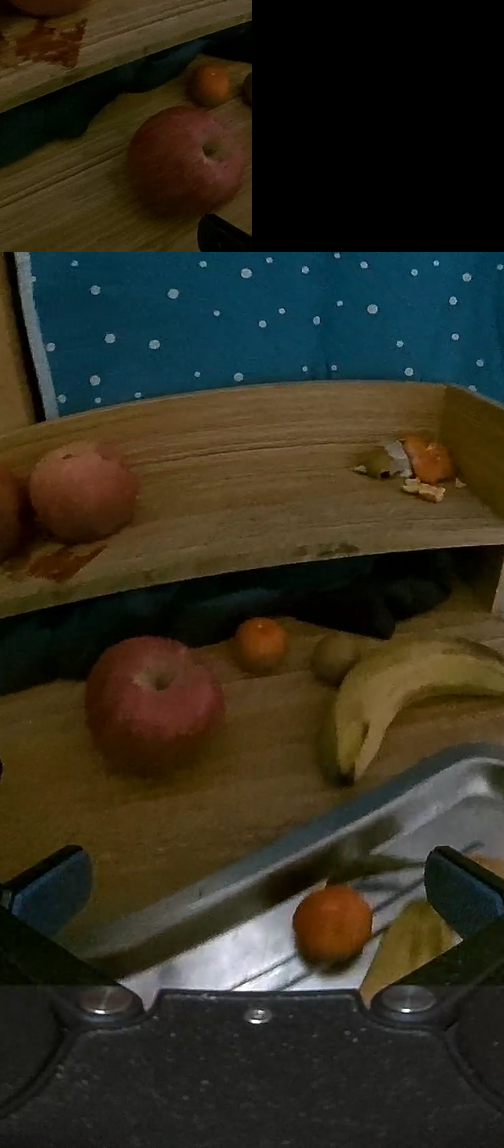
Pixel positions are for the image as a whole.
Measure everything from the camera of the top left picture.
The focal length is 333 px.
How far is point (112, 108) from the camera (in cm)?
24.8
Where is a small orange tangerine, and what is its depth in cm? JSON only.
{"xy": [209, 85], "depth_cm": 23.4}
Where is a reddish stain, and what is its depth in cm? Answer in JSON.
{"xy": [51, 44], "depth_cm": 19.1}
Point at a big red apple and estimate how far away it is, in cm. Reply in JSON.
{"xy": [185, 160], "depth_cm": 17.1}
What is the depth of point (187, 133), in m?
0.176
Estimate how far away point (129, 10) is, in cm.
20.6
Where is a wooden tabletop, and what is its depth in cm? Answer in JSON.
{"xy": [44, 229], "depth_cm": 20.5}
